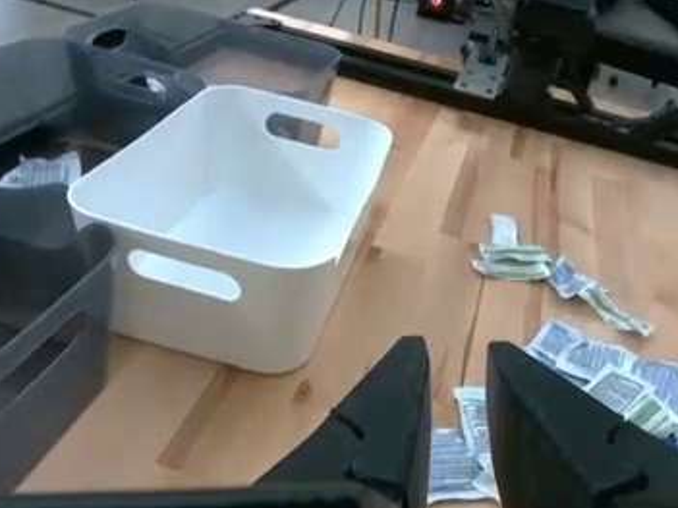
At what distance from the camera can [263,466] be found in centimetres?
31.3

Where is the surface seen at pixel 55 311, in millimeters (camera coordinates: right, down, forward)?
(-116, 24, 271)

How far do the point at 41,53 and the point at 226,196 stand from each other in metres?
0.176

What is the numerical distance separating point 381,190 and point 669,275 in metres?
0.256

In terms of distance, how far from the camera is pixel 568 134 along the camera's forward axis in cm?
71.3

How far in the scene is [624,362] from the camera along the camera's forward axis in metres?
0.390

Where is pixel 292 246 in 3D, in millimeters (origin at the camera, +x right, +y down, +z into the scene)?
(-32, -6, 461)

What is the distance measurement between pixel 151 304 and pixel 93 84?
0.269 m

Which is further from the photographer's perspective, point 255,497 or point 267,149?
point 267,149

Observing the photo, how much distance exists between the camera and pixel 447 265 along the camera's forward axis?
1.545 feet

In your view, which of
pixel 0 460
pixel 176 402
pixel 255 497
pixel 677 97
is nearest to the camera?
pixel 255 497

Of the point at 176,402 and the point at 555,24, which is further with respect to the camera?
the point at 555,24

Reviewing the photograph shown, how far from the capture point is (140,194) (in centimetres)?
40.5

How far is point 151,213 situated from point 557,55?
0.481 meters

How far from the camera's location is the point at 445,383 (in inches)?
14.59

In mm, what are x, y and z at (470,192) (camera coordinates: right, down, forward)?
(122, -57, 570)

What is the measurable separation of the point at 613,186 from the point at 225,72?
1.350 ft

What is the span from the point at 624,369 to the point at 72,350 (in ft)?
1.032

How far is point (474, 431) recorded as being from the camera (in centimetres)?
33.8

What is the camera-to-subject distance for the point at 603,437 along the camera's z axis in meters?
0.068

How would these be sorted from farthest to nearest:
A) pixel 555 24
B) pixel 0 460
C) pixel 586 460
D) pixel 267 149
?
pixel 555 24, pixel 267 149, pixel 0 460, pixel 586 460

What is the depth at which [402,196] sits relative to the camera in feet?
1.799

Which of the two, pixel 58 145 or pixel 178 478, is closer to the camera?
pixel 178 478
